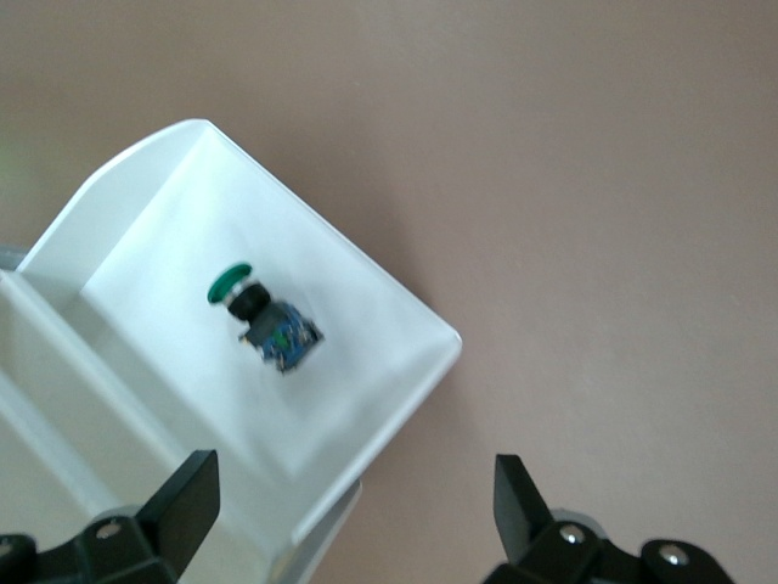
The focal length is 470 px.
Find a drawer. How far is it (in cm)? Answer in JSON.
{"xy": [407, 346], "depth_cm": 32.8}
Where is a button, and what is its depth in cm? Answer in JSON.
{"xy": [248, 298], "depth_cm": 32.0}
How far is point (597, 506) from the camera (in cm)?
37.0
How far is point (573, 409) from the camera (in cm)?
37.7
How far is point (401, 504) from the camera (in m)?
0.398
